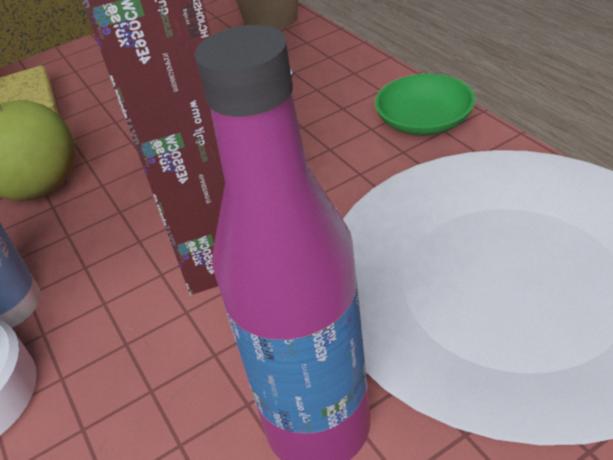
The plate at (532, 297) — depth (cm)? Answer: 40.9
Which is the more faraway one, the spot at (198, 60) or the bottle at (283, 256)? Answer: bottle at (283, 256)
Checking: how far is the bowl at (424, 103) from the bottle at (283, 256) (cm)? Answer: 37.3
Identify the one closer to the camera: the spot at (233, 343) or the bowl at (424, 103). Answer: spot at (233, 343)
